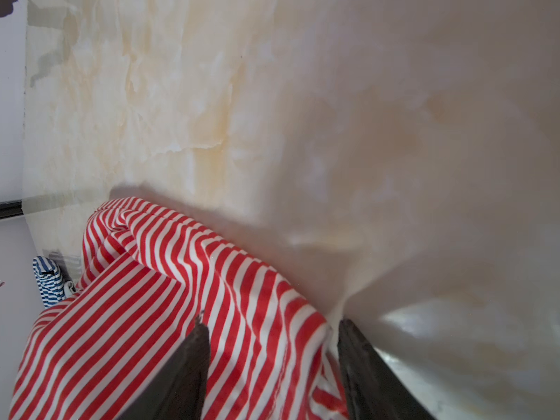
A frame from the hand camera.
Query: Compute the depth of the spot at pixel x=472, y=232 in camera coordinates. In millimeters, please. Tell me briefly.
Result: Looking through the camera, the spot at pixel x=472, y=232 is about 69mm away.
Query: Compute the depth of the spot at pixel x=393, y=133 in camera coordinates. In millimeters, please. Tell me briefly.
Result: Looking through the camera, the spot at pixel x=393, y=133 is about 74mm away.
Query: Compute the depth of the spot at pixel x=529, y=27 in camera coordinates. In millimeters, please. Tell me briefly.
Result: Looking through the camera, the spot at pixel x=529, y=27 is about 53mm away.
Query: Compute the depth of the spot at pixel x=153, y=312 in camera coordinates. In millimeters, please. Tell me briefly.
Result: Looking through the camera, the spot at pixel x=153, y=312 is about 151mm away.
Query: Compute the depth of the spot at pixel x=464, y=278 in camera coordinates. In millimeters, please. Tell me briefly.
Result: Looking through the camera, the spot at pixel x=464, y=278 is about 73mm away.
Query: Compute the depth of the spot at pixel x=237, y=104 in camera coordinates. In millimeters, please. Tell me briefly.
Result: Looking through the camera, the spot at pixel x=237, y=104 is about 106mm away.
